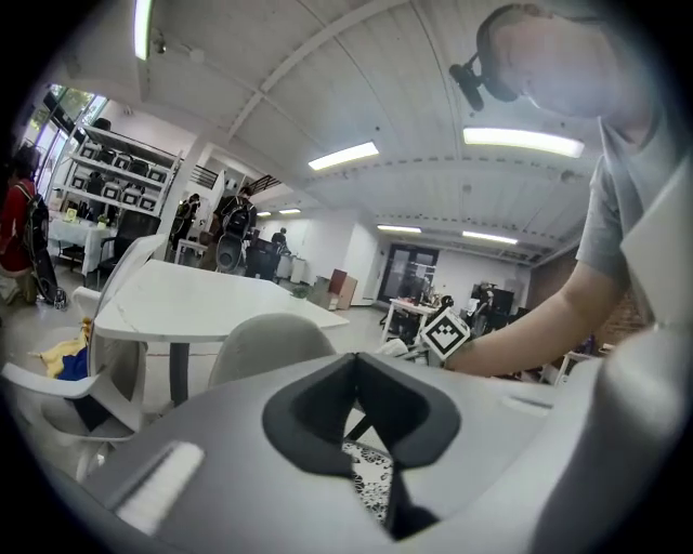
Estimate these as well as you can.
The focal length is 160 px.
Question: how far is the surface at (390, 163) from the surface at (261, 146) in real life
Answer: about 249cm

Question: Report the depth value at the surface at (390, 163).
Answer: about 235cm

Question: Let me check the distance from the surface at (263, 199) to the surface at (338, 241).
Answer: about 311cm

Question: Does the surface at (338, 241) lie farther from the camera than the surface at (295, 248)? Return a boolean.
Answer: false

